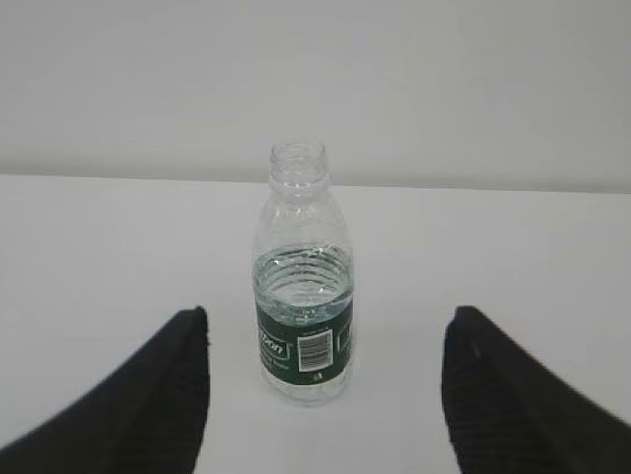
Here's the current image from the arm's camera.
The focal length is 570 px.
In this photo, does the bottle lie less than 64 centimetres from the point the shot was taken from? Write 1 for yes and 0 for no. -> 1
